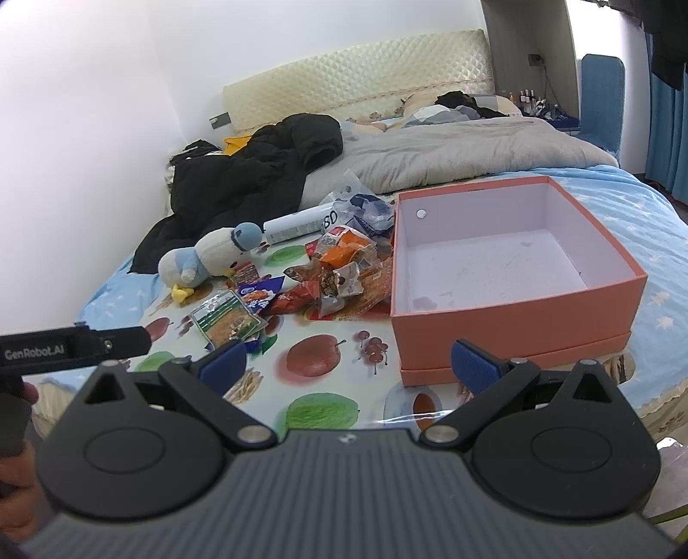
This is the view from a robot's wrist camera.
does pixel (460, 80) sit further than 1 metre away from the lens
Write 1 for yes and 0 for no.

1

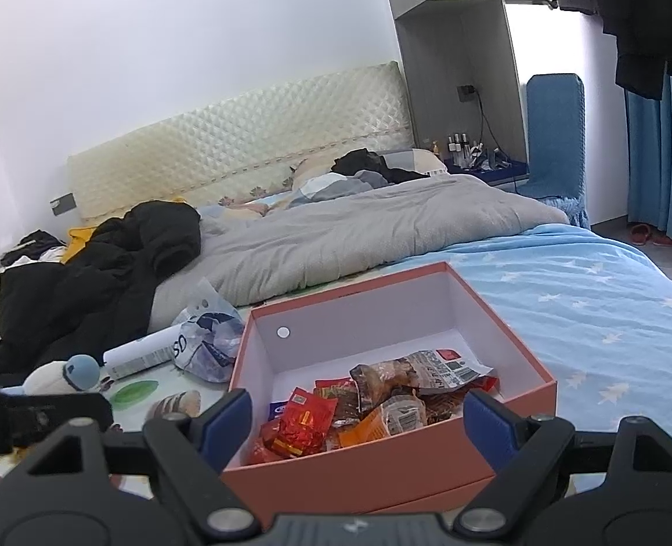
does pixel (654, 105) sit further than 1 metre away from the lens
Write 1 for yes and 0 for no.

1

